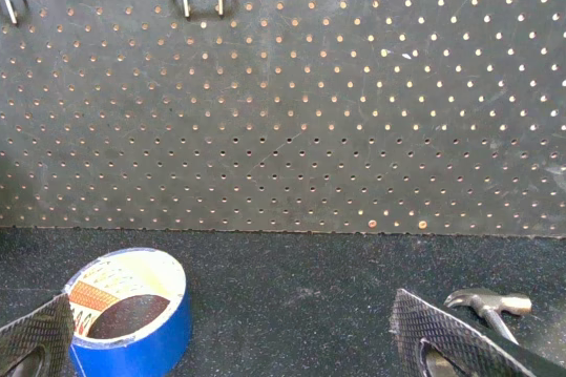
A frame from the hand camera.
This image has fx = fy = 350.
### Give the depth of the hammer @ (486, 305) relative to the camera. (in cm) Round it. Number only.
26

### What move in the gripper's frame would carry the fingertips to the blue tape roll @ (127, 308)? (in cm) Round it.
9 to the left, then 15 down, then 13 forward

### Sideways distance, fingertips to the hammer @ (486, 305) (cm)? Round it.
19 to the right

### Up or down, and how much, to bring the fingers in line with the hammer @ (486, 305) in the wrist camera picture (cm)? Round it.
13 down

